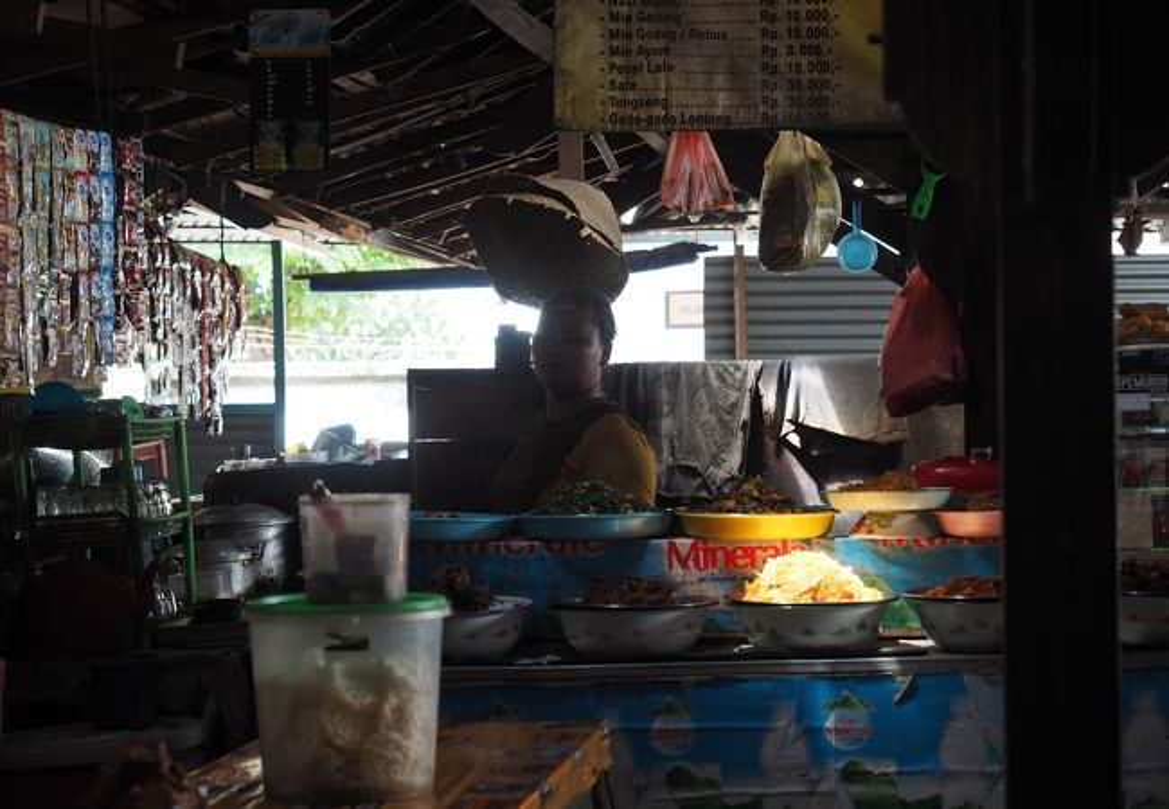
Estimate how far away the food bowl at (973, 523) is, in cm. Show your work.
Endpoints: (936, 523), (1003, 522)
Physical size: about 24.3 cm
Apparent size = sqrt((1003 - 936)^2 + (523 - 522)^2) = 67 px
Focal length: about 1490 px
Distance from the camera = focal length * physical size / apparent size = 1490 * 24.3 / 67 = 540.4 cm
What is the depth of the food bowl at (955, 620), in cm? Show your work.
Endpoints: (906, 598), (1003, 603)
Physical size: about 31.8 cm
Apparent size = sqrt((1003 - 906)^2 + (603 - 598)^2) = 97 px
Distance from the camera = focal length * physical size / apparent size = 1490 * 31.8 / 97 = 488.5 cm
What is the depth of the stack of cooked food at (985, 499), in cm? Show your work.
Endpoints: (965, 501), (1002, 500)
Physical size: about 14.0 cm
Apparent size = sqrt((1002 - 965)^2 + (501 - 500)^2) = 37 px
Distance from the camera = focal length * physical size / apparent size = 1490 * 14.0 / 37 = 563.8 cm
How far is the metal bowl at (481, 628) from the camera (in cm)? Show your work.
Endpoints: (444, 628), (523, 628)
Physical size: about 26.4 cm
Apparent size = 523 - 444 = 79 px
Distance from the camera = focal length * physical size / apparent size = 1490 * 26.4 / 79 = 497.9 cm
